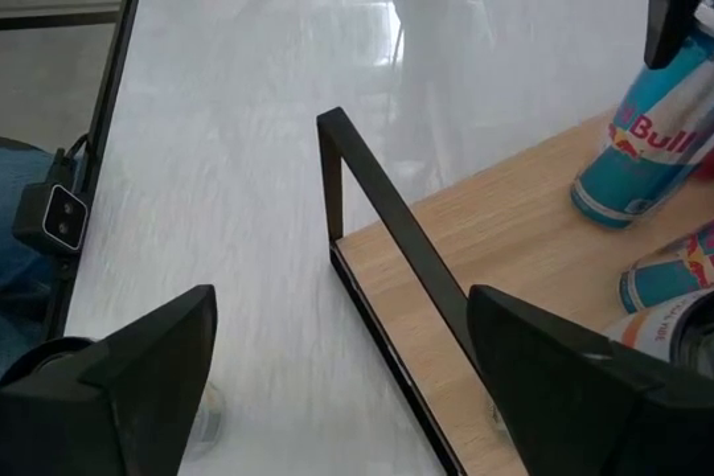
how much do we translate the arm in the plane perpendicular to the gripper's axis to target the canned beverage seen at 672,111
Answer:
right by 6.8 in, up by 1.6 in
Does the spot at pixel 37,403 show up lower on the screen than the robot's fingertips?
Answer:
yes
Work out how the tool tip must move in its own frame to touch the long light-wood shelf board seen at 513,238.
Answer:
right by 5.1 in, down by 1.8 in, forward by 6.8 in
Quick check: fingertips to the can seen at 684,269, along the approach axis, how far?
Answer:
4.2 in
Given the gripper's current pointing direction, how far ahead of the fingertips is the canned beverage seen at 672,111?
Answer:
5.0 in
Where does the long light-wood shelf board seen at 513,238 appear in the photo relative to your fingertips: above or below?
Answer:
above
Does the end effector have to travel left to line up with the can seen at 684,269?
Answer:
no
